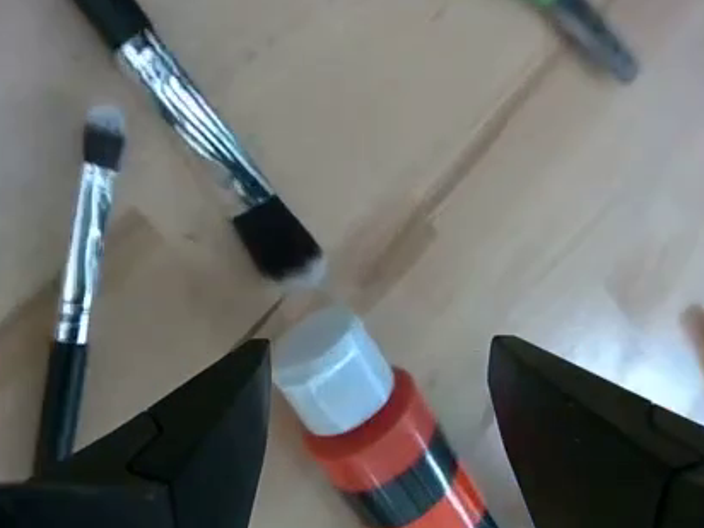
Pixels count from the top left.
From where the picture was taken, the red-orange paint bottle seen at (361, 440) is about 0.13 m away.
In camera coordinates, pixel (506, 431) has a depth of 0.10 m.
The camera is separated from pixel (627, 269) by 0.22 m.
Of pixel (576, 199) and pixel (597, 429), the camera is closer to pixel (597, 429).
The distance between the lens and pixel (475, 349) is 0.19 m.
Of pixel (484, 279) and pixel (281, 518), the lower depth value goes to pixel (281, 518).
